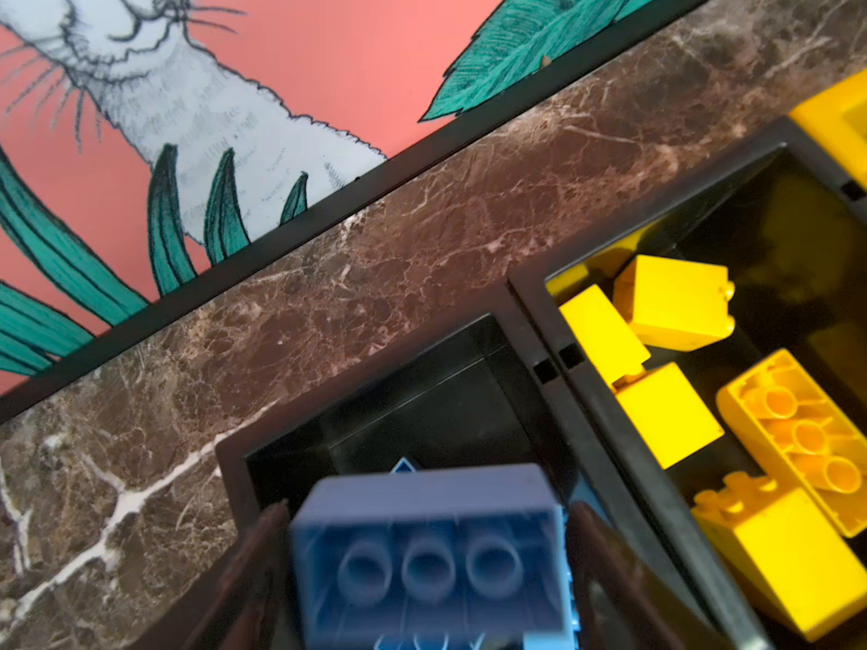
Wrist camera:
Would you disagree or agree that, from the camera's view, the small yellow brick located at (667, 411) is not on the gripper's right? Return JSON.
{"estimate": "disagree"}

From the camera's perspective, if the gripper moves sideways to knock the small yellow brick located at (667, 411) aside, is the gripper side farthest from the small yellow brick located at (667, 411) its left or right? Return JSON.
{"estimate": "left"}

